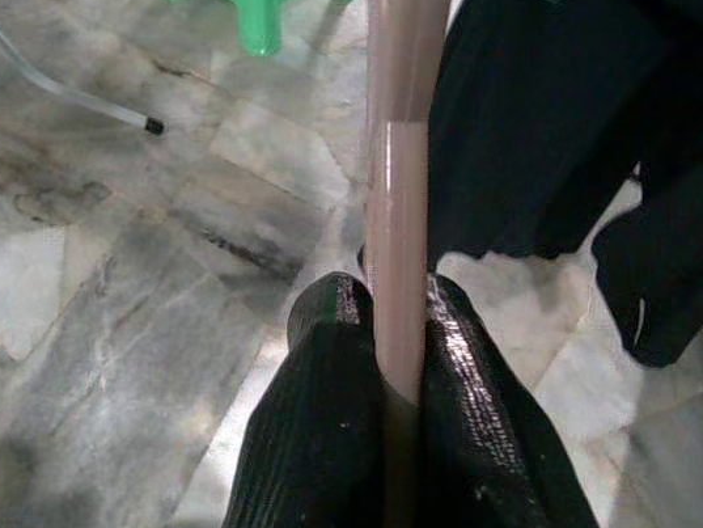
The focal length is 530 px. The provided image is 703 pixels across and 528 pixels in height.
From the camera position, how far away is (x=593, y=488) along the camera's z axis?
81.3 centimetres

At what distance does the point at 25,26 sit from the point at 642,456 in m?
1.378

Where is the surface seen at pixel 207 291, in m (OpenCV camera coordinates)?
(-0.232, 0.044, 0.852)

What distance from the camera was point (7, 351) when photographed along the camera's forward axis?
2.536 feet

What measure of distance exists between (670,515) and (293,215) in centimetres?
74.4

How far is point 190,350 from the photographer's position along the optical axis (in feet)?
2.668

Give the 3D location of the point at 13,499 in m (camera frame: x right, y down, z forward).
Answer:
(-0.450, 0.314, 0.697)

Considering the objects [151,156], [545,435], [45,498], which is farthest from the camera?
[151,156]

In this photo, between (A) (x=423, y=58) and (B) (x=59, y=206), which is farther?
(B) (x=59, y=206)

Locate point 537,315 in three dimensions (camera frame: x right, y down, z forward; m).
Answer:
(0.323, 0.089, 0.934)

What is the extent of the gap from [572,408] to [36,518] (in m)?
0.797

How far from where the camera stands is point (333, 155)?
100.0cm

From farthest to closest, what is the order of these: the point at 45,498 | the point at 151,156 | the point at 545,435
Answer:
the point at 151,156
the point at 45,498
the point at 545,435

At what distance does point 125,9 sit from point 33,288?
2.145 feet

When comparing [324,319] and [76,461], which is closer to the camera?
[324,319]

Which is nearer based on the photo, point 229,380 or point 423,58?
point 423,58

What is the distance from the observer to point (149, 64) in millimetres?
1054

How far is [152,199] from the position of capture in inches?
35.91

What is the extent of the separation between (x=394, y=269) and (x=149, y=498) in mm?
789

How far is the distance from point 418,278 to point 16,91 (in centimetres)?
116.3

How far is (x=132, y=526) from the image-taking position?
0.712 meters

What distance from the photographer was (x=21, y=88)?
0.986 m

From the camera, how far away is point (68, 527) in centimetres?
69.7
